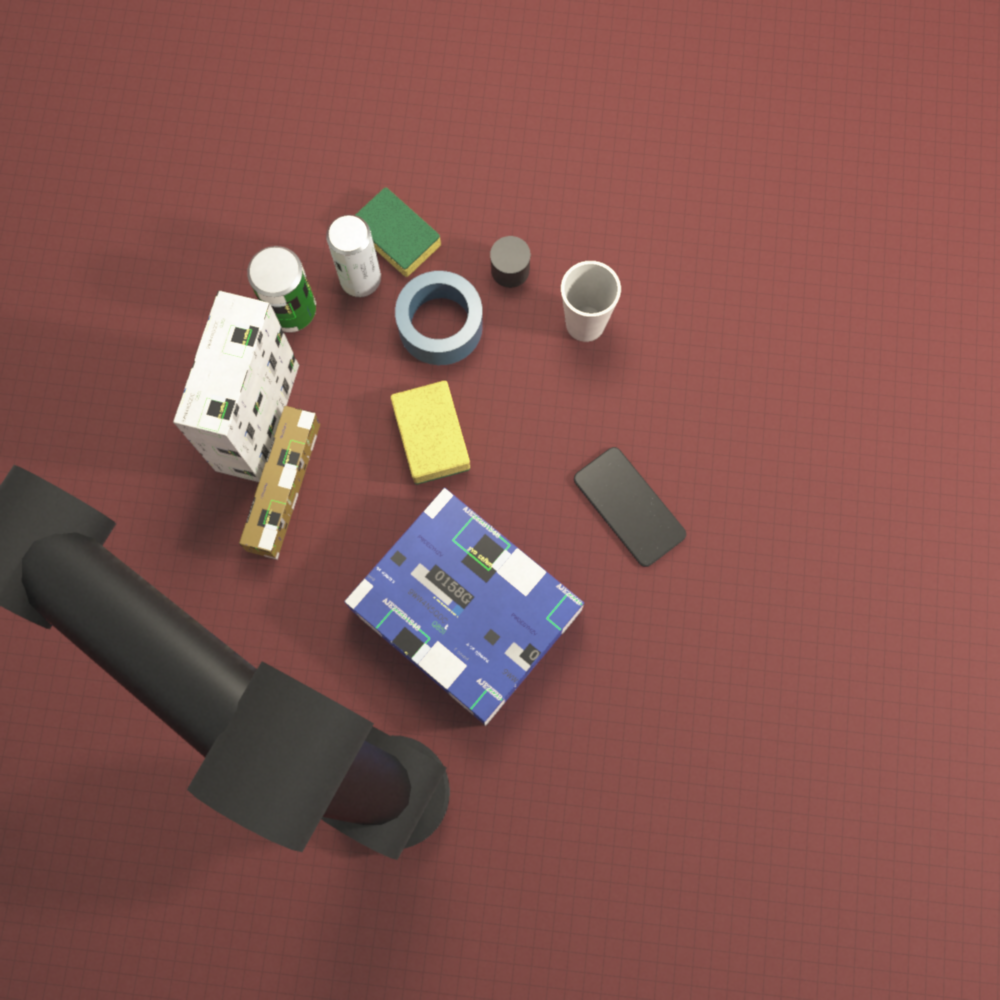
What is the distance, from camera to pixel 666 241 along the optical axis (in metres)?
1.640

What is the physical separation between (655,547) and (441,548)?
0.266m

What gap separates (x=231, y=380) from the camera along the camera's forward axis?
54.40 inches

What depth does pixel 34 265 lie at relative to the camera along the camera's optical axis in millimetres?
1637

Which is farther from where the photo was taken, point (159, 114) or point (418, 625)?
point (159, 114)

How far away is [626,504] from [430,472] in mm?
245

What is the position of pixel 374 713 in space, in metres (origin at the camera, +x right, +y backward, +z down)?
(-0.150, -1.495, 0.255)

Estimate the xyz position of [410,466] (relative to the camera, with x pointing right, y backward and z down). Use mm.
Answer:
(-110, -1531, -41)

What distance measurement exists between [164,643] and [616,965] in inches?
29.01

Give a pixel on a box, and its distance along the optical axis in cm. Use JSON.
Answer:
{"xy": [464, 605], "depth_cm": 146.1}

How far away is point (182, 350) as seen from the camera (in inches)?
63.29

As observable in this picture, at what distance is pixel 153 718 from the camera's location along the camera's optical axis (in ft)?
4.905

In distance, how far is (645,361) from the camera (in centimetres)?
160.0

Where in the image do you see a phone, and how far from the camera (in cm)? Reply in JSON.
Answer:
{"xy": [630, 506], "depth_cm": 154.6}

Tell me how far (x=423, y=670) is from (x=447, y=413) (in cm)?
31.9

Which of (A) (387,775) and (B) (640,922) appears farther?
(B) (640,922)

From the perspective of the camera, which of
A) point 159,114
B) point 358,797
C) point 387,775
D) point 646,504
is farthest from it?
point 159,114

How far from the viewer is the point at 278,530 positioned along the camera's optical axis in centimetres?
150.8

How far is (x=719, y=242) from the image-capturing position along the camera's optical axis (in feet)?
5.377
